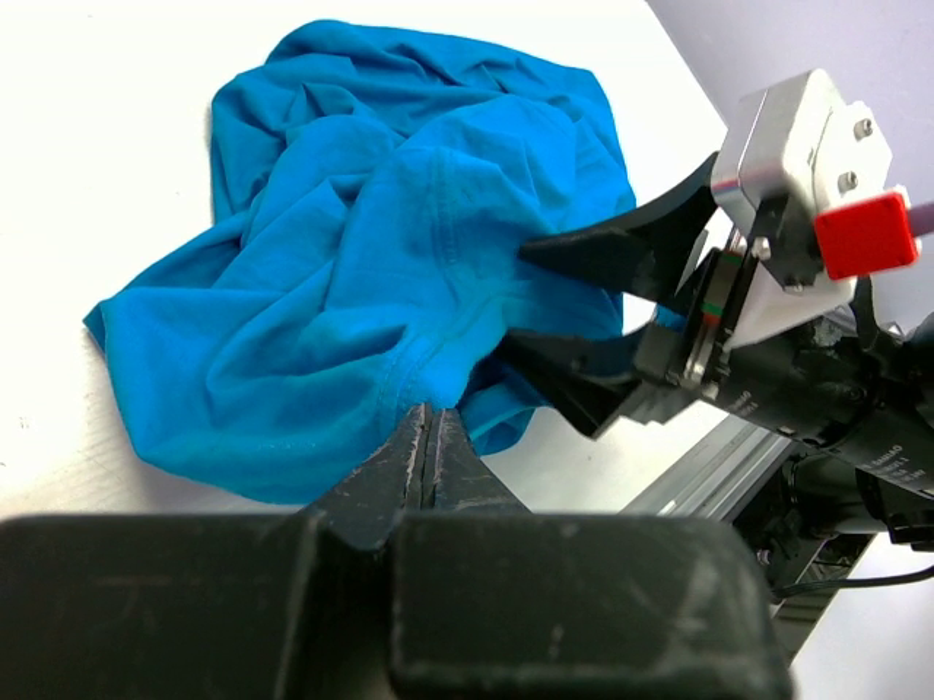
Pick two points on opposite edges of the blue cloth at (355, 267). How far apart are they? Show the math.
Real span: about 23.3 cm
Edge pixels: (184, 245), (620, 303)
Span in pixels = sqrt((620 - 184)^2 + (303 - 245)^2) = 440 px
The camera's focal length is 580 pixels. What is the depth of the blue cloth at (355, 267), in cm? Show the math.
Depth = focal length * real span / span in pixels = 580 * 23.3 / 440 = 30.7 cm
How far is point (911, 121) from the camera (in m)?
0.541
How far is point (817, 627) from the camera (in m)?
0.442
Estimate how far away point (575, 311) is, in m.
0.320
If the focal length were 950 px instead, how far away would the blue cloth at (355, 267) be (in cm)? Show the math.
Depth = focal length * real span / span in pixels = 950 * 23.3 / 440 = 50.3 cm
